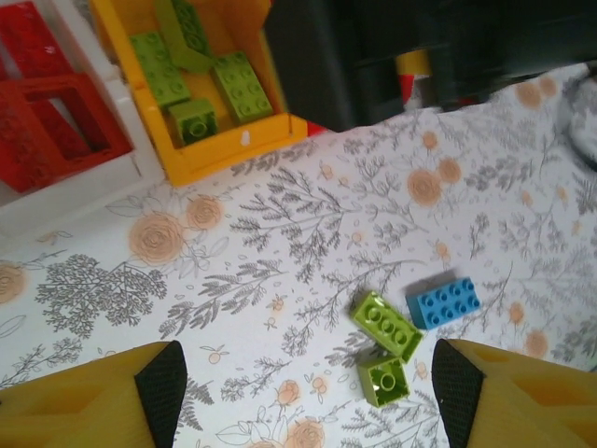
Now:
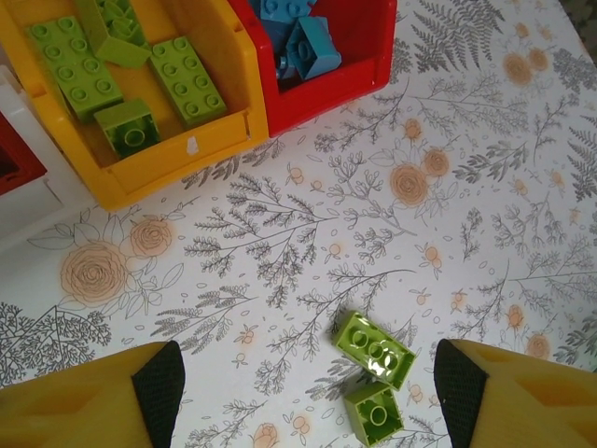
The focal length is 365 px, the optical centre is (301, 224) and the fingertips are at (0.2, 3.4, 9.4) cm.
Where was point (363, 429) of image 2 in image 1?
[374, 392]
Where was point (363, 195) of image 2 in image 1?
[383, 193]
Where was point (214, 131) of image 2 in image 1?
[263, 127]
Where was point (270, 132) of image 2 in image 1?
[309, 132]
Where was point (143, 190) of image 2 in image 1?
[202, 172]
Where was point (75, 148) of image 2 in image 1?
[159, 132]
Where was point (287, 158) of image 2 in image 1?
[320, 156]
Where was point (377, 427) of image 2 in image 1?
[386, 392]
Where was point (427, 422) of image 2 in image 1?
[431, 397]
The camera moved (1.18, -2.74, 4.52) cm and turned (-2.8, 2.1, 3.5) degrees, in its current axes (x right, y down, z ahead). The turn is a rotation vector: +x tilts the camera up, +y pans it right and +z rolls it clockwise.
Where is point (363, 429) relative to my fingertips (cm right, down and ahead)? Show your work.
Same point in image 1: (374, 392)
Lens distortion: small
With the camera's turn undone = (374, 392) rotated by (2.8, -2.1, -3.5) degrees = (368, 366)
Parallax in y = 366 - 429 = -63 px
Pixels from centre = 366 - 224 = 142 px
Depth = (focal length · move down - pixels from centre · move ahead) / parallax = (365 · (-2.74) - 142 · 4.52) / (-63) = (-1000.1 - 641.84) / (-63) = -1641.94 / (-63) = 26.1 cm
Right of the camera ≈ 4.5 cm
Down from the camera ≈ 14.9 cm
From the fingertips = (right, down, depth) - fingertips = (4.5, 14.9, 26.1) - (0.2, 3.4, 9.4) = (4.3, 11.5, 16.7) cm
Would the fingertips close on that exact spot? no
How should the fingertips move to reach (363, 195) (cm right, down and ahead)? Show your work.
Same point in image 1: (383, 193)
Lens distortion: small
With the camera's turn undone = (383, 193) rotated by (2.8, -2.1, -3.5) degrees = (367, 171)
Parallax in y = 171 - 195 = -24 px
Pixels from centre = 171 - 224 = -53 px
Depth = (focal length · move down - pixels from centre · move ahead) / parallax = (365 · (-2.74) - (-53) · 4.52) / (-24) = (-1000.1 - (-239.56)) / (-24) = -760.54 / (-24) = 31.7 cm
Right of the camera = (x - centre x) · depth / focal length = (363 - 301) · 31.7 / 365 = 5.4 cm
Down from the camera = (y - centre y) · depth / focal length = (195 - 224) · 31.7 / 365 = -2.5 cm
From the fingertips = (right, down, depth) - fingertips = (5.4, -2.5, 31.7) - (0.2, 3.4, 9.4) = (5.2, -5.9, 22.3) cm
Would the fingertips close on that exact spot? no
